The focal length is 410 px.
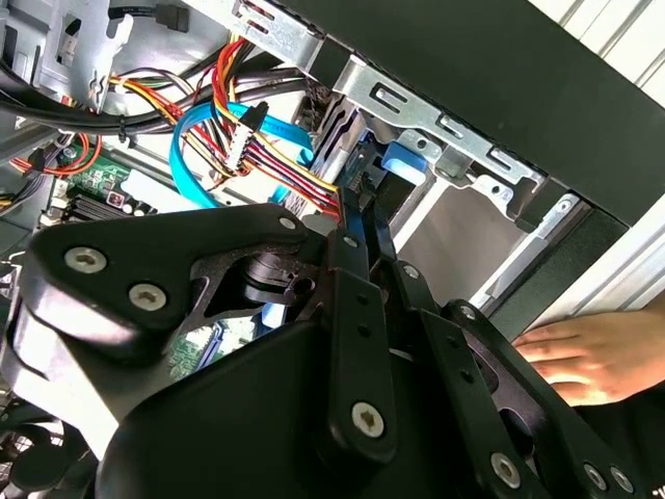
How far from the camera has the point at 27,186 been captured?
11.41 inches

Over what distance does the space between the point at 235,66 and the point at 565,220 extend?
167mm

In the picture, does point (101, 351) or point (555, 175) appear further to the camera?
point (555, 175)

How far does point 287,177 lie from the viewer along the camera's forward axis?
15.6 cm

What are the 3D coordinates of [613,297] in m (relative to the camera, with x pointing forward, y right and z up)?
(0.392, 0.272, -0.049)

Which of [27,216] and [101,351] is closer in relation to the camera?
[101,351]

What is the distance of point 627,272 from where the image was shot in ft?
1.239

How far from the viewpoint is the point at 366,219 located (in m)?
0.150

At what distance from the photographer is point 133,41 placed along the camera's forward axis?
0.869 ft

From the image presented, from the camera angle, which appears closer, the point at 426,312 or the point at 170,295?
the point at 170,295

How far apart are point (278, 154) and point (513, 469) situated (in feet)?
0.395

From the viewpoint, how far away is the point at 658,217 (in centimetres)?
34.9

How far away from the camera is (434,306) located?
116 millimetres

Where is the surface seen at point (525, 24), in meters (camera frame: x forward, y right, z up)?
(0.118, 0.056, 0.065)

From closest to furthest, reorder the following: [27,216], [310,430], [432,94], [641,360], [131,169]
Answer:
[310,430]
[432,94]
[131,169]
[27,216]
[641,360]

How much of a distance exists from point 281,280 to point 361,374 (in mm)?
46

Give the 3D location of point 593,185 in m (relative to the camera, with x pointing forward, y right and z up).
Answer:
(0.144, 0.093, 0.022)

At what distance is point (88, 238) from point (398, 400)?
66 mm

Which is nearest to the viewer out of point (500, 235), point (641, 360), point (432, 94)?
point (432, 94)

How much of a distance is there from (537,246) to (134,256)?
0.146m

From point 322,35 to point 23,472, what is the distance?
14.80 inches

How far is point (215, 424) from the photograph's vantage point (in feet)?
0.197

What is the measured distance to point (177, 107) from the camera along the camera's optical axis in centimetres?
22.0
